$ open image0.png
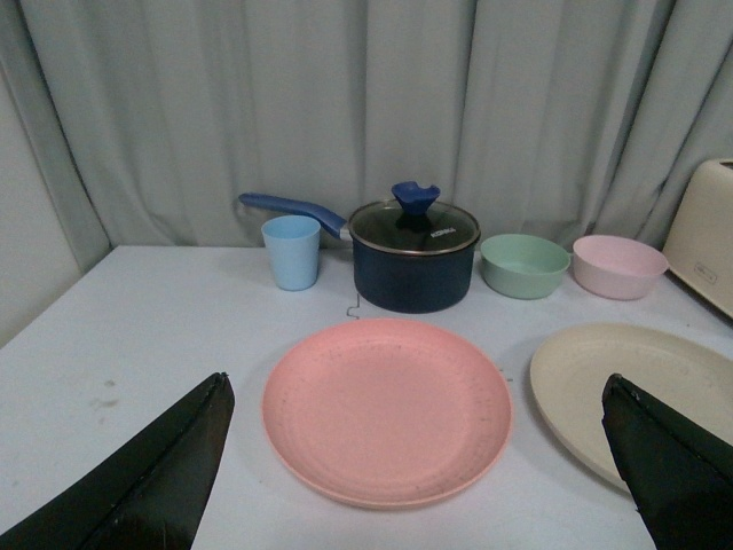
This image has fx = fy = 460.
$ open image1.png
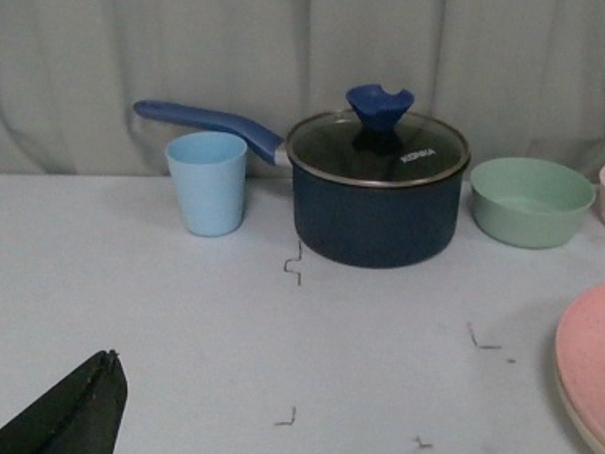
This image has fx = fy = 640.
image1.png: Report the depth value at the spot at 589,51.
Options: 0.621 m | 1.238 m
0.621 m
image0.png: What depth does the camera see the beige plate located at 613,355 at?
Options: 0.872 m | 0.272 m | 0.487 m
0.487 m
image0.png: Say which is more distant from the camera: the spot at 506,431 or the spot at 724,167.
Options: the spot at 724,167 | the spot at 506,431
the spot at 724,167
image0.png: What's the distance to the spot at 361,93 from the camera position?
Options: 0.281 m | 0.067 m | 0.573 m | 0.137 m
0.573 m
